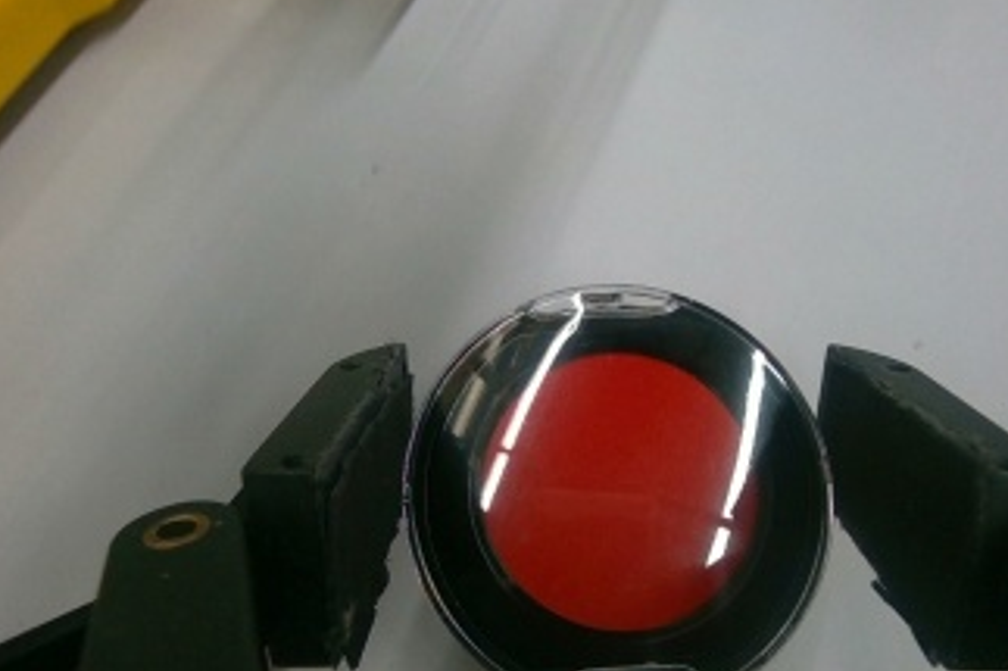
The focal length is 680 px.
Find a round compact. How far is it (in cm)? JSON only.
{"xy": [622, 482], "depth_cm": 8.3}
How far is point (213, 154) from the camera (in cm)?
16.0
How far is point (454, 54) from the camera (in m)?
0.175
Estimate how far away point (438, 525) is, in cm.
8.1
